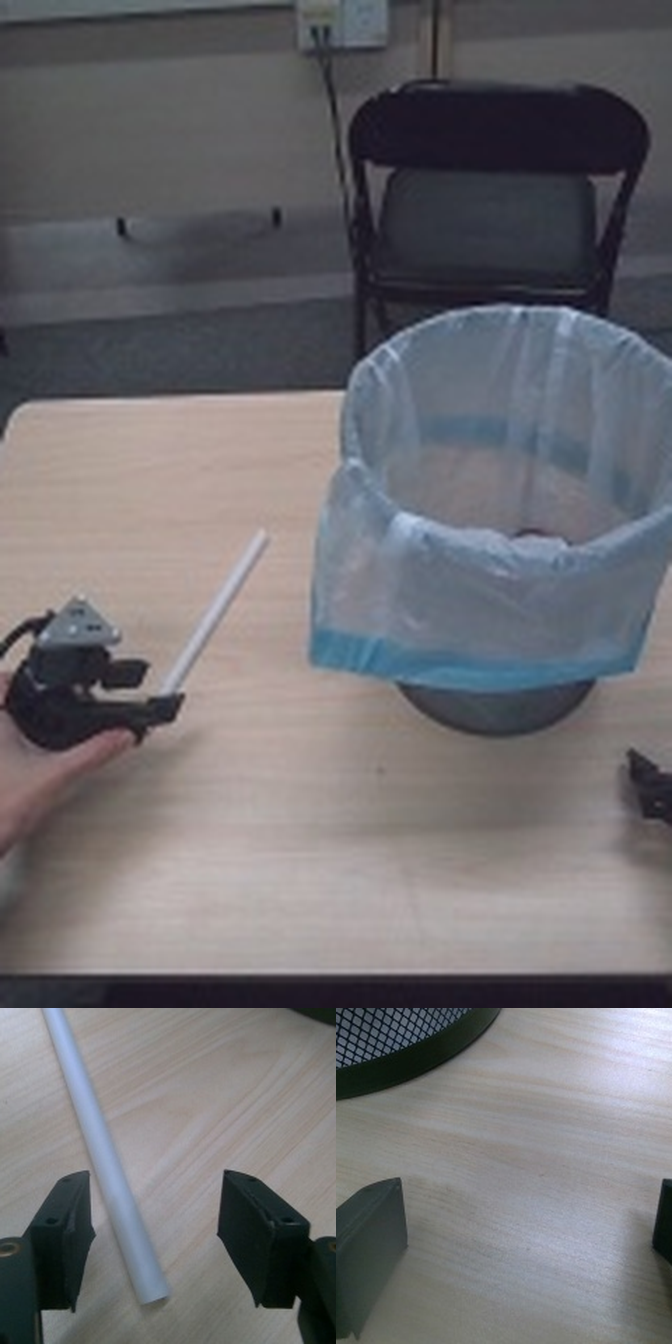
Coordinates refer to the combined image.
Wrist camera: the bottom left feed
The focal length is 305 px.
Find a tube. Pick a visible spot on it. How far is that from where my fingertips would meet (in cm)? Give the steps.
Where the fingertips would meet: pixel (153, 1196), depth ≈ 11.4 cm
Tube: pixel (104, 1141), depth ≈ 14.8 cm
Forward = object depth − fingertip depth = 14.8 − 11.4 = 3.4 cm
Right of the fingertips ≈ -2.1 cm
Down from the fingertips ≈ -2.4 cm
Distance = √(forward² + right² + down²) = √(3.4² + (-2.1)² + (-2.4)²) = 4.7 cm
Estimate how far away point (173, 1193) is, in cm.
14.2
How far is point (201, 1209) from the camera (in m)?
0.140
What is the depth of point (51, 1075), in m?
0.168
